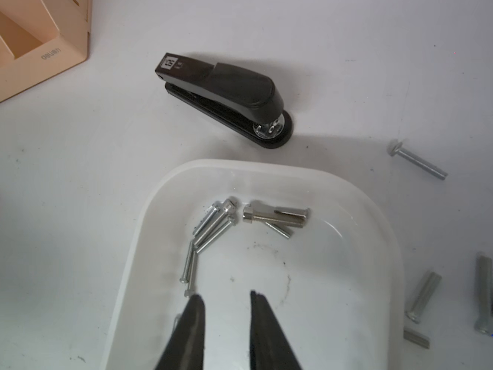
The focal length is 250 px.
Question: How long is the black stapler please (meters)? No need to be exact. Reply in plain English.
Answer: The length of the black stapler is about 0.14 m.

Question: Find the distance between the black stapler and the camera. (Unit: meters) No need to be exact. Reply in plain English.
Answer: By my estimate, the black stapler is 0.19 m from the camera.

